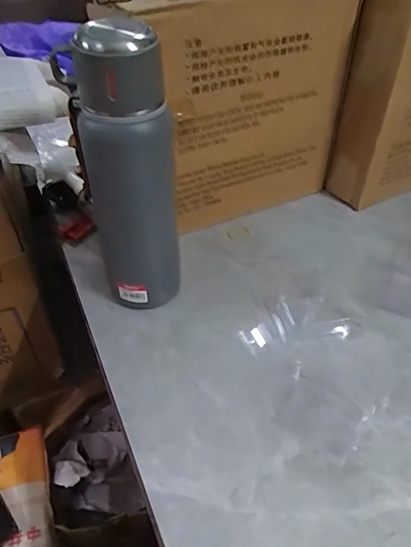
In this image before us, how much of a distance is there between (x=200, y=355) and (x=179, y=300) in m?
0.07

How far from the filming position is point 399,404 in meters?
0.41

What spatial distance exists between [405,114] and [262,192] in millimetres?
202

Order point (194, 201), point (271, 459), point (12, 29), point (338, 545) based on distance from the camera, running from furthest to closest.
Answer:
point (12, 29), point (194, 201), point (271, 459), point (338, 545)

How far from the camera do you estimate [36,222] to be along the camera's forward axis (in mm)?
647

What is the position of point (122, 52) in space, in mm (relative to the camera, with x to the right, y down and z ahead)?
(-58, -155, 305)

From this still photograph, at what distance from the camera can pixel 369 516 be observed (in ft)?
1.10

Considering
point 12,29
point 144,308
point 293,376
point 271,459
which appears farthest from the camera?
point 12,29

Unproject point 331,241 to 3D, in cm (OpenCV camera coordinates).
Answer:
(16.1, -4.1, 55.5)

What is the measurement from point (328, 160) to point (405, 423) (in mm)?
384

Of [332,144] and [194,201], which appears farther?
[332,144]

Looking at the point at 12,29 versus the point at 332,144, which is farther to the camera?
the point at 12,29

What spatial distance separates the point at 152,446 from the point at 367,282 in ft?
1.00

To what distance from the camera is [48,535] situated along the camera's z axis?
0.57m

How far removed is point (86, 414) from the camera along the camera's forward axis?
27.62 inches

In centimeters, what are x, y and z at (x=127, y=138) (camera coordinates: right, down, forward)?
(-6.3, -10.9, 35.3)

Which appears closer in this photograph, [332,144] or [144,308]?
[144,308]

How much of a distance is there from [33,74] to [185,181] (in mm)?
228

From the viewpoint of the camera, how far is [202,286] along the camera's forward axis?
509 millimetres

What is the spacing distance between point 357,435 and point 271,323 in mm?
139

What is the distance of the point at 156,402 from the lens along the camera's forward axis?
1.329ft

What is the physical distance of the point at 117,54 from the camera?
0.999ft

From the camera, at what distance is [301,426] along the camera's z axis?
15.23 inches
